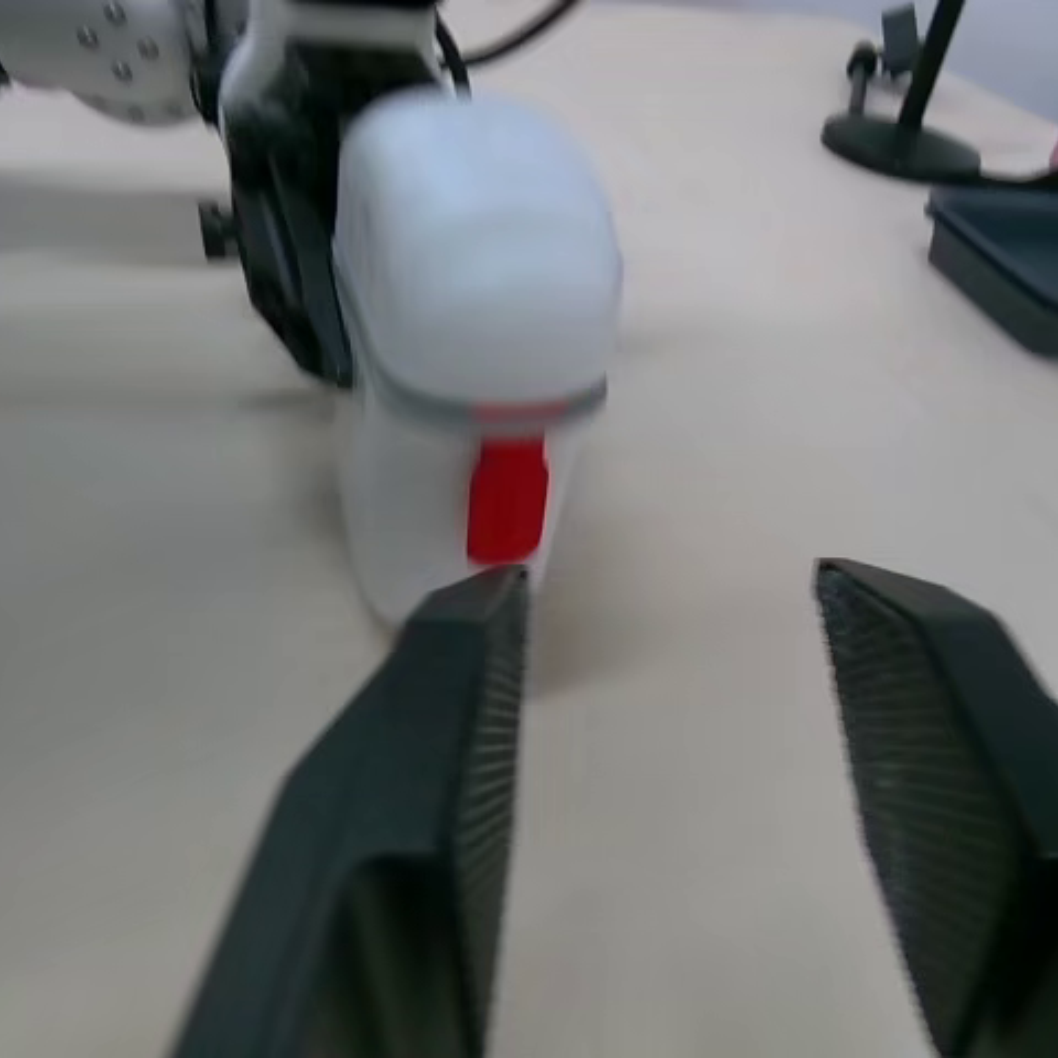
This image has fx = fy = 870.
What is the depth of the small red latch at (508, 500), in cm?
16.9
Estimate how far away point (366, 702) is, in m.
0.07
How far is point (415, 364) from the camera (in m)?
0.14
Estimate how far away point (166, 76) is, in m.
0.28
